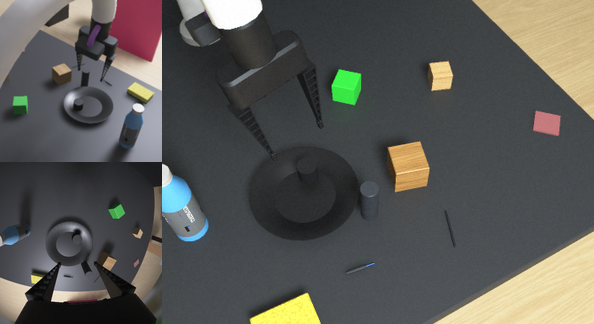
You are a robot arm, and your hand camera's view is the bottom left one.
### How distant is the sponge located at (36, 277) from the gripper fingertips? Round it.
0.24 meters.

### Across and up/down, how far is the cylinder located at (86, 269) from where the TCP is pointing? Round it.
0.04 meters right, 0.07 meters down.

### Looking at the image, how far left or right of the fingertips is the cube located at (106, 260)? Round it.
0.12 meters right.

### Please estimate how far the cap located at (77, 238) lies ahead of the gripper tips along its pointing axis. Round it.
0.10 meters.

